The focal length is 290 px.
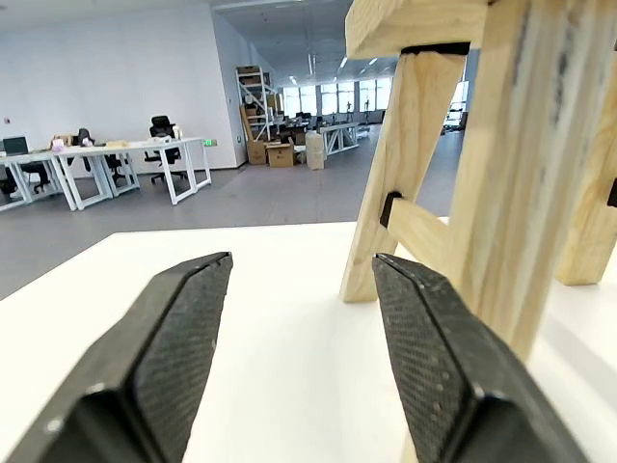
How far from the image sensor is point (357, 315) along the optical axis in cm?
27.7

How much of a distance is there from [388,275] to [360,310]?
0.675 ft

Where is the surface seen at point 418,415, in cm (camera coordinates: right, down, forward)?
(2.5, 3.8, 6.6)

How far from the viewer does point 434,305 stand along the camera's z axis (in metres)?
0.064

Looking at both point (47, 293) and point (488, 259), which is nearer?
point (488, 259)

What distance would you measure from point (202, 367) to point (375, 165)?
192mm

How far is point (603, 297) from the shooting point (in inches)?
10.72

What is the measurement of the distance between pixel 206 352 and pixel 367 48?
0.194 metres

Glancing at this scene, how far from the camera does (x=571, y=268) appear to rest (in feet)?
0.929

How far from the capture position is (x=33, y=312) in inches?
12.71

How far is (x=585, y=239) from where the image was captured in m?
0.269

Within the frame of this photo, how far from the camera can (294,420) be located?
7.39 inches

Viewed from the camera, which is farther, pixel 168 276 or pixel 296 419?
pixel 296 419

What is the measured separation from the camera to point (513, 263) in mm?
106

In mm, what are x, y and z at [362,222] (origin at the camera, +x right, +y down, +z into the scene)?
(45, -20, 241)

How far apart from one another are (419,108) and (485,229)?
5.04 inches

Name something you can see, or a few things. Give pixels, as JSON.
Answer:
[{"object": "crossbar", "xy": [416, 225]}]

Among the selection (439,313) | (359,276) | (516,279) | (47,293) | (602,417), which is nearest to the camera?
(439,313)
